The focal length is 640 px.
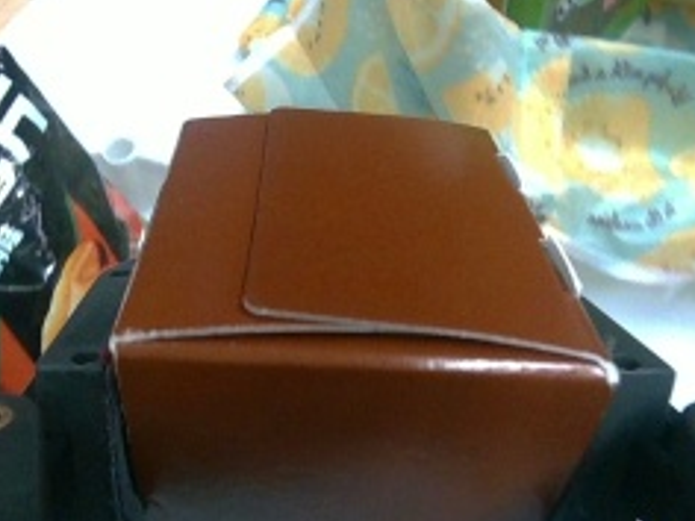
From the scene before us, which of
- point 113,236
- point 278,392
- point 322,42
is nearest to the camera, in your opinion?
point 278,392

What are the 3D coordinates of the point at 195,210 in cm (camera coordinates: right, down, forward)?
(-2.1, -0.7, 8.5)

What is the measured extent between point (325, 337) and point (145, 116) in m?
0.298

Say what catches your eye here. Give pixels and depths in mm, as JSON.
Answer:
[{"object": "brown box", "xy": [363, 360], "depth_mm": 66}]

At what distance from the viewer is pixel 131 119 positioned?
33.1 centimetres

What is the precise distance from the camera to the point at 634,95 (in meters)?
0.229

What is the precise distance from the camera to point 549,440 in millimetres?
73

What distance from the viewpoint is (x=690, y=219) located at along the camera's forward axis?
0.234 meters

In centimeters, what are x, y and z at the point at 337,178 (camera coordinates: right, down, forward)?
(-0.2, -1.2, 9.4)

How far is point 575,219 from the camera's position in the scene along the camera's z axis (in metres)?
0.227

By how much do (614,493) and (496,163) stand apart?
50mm

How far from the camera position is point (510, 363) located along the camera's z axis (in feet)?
0.222

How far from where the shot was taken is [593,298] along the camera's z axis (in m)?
0.283

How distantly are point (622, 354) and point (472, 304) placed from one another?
0.071 ft

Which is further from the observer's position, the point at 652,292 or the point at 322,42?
the point at 652,292

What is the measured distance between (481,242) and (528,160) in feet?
0.471

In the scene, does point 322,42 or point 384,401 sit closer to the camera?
point 384,401

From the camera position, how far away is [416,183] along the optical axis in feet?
0.311
